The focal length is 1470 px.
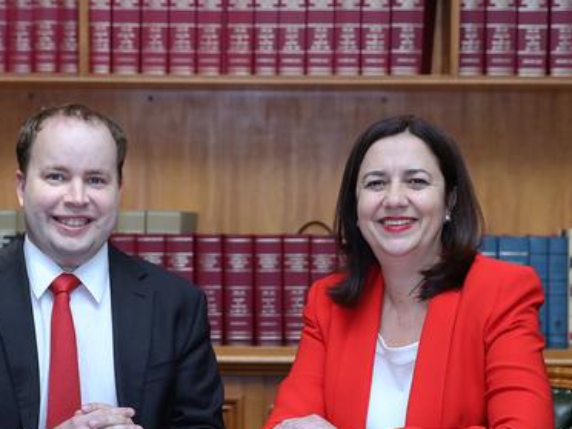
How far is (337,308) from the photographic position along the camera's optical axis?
8.87ft

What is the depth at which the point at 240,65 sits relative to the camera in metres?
3.83

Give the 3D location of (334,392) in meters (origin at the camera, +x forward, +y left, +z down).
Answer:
(2.60, -0.09, 0.32)

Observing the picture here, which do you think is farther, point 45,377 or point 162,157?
point 162,157

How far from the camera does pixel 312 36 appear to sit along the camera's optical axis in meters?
3.82

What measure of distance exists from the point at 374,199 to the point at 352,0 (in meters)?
1.31

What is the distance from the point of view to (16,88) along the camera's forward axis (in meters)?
4.09

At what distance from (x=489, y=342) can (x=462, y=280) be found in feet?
0.50

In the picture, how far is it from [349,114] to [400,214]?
1.59 m

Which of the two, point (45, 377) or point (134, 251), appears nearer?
point (45, 377)

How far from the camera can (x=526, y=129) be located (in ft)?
13.6

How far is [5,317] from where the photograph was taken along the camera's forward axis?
8.37ft

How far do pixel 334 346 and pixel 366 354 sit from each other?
0.24 ft

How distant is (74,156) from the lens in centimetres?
259

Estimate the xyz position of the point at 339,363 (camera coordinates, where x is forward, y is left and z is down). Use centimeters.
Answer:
(262, -9, 27)

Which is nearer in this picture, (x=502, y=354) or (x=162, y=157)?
(x=502, y=354)

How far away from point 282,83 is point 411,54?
0.34m

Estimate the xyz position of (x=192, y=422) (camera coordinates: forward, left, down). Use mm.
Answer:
(2615, 166, 370)

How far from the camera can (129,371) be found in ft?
8.51

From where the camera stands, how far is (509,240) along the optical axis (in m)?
3.85

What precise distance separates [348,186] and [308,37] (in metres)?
1.17
